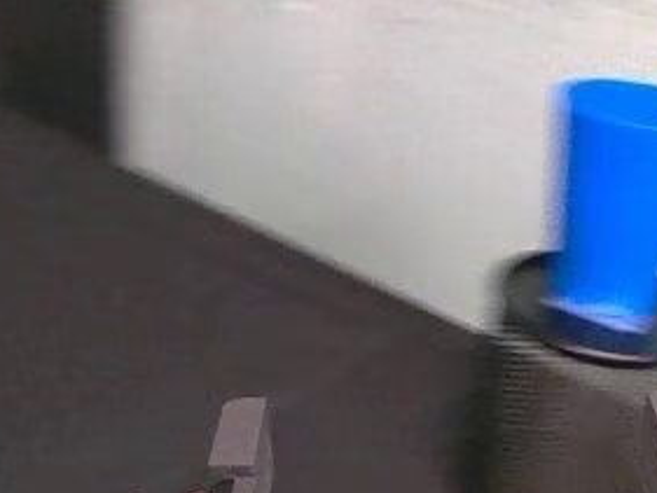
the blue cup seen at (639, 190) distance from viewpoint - 13 inches
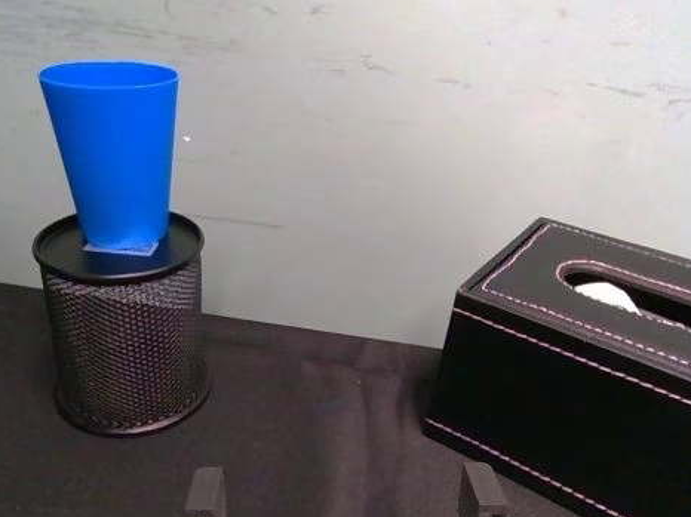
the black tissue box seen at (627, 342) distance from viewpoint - 10 inches
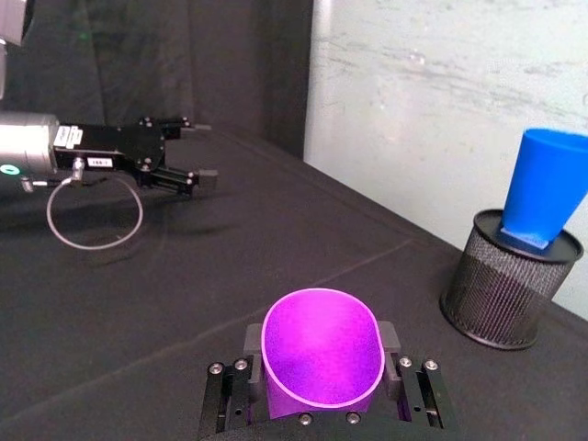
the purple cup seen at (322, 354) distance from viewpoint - 7 inches
